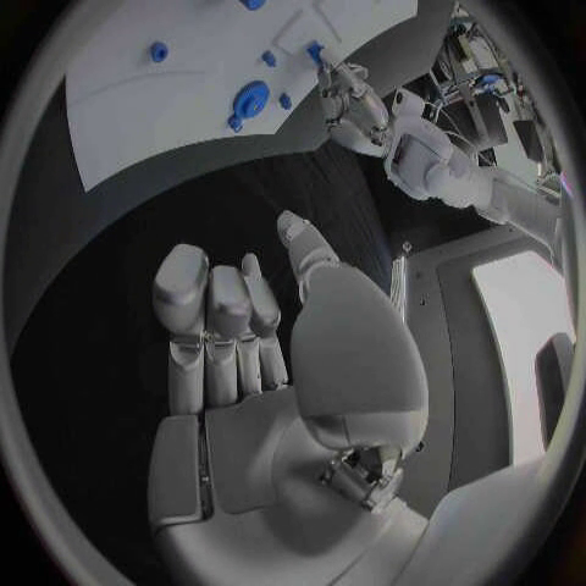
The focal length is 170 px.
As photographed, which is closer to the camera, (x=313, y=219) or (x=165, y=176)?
(x=165, y=176)

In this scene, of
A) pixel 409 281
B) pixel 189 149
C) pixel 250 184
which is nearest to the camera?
pixel 189 149

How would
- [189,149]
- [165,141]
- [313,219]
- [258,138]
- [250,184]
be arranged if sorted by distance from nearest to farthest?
[165,141] < [189,149] < [258,138] < [250,184] < [313,219]

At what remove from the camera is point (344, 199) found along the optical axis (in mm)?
1571

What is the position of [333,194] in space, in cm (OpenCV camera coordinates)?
(42.3, -72.7, 140.2)

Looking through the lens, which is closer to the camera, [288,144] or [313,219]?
[288,144]

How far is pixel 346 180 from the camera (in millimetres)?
1681

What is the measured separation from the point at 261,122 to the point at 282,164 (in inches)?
30.79

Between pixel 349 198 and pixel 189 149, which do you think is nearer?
pixel 189 149

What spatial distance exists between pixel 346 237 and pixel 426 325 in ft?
4.357

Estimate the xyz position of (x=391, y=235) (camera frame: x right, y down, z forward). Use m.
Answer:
(1.804, -0.804, 2.504)

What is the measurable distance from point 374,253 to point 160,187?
2325 millimetres

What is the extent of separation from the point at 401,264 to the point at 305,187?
7.553ft

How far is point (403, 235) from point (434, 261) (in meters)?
0.672

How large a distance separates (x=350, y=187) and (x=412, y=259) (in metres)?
1.560

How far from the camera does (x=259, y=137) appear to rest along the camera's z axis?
0.320m

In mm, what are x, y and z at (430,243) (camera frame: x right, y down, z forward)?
(2335, -640, 2079)

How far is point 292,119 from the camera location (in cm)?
32.6

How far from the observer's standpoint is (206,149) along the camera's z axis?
23.8 cm

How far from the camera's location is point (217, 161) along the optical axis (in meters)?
0.301

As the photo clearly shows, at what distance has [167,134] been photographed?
0.144 metres

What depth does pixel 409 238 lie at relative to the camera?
2.310m

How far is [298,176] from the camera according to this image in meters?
1.052
